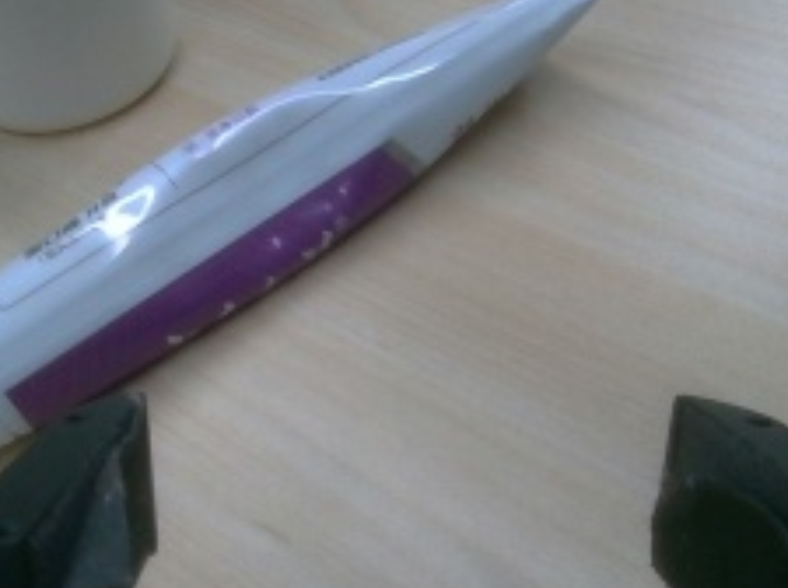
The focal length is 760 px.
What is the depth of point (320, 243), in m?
0.173
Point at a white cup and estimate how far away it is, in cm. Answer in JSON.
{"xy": [50, 40], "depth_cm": 20.0}
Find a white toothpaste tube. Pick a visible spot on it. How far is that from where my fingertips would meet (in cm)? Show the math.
Where the fingertips would meet: pixel (394, 446), depth ≈ 11.2 cm
White toothpaste tube: pixel (208, 225), depth ≈ 16.0 cm
Forward = object depth - fingertip depth = 16.0 - 11.2 = 4.8 cm
Right of the fingertips ≈ -3.5 cm
Down from the fingertips ≈ -4.3 cm
Straight-line distance = √(forward² + right² + down²) = √(4.8² + (-3.5)² + (-4.3)²) = 7.3 cm
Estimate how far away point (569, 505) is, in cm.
13.9
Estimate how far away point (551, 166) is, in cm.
19.0
